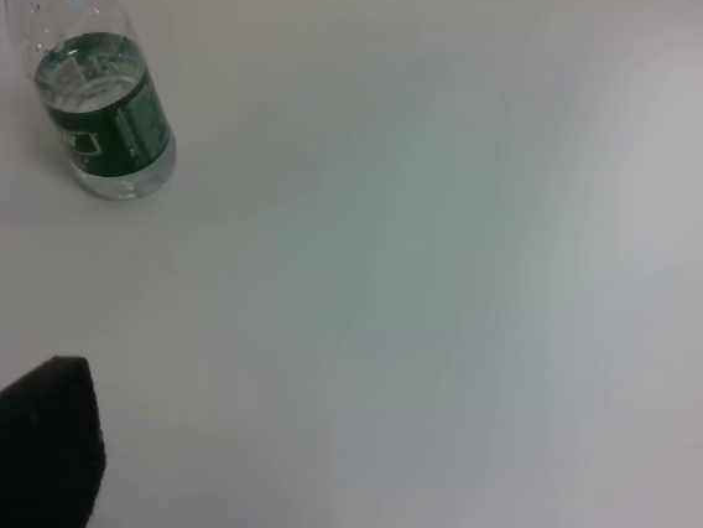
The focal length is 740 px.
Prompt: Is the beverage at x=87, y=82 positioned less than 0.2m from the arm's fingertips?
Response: No.

